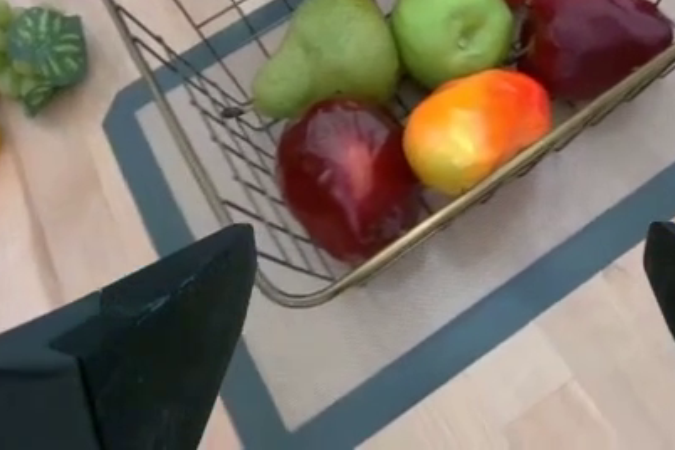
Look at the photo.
Operator: pointing line of jaws within 2 inches of the red-yellow fruit
A: No B: Yes
Robot: B
Operator: Is the gripper going to be short of the red-yellow fruit even after moving 7 inches in the direction it points?
A: Yes B: No
Robot: B
